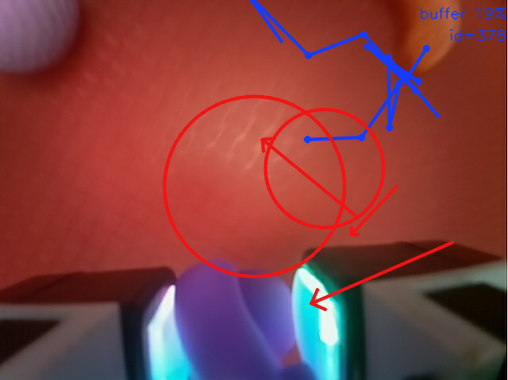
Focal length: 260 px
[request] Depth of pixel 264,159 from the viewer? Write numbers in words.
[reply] Eleven centimetres.
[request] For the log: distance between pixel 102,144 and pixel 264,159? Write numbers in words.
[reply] Seven centimetres.
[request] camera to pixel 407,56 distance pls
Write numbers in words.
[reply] Eleven centimetres.
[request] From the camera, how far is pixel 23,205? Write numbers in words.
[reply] Ten centimetres.
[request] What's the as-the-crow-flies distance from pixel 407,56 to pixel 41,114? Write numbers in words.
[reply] Fifteen centimetres.
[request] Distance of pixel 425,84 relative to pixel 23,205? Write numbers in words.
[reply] Eighteen centimetres.
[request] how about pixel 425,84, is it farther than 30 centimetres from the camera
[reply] No.
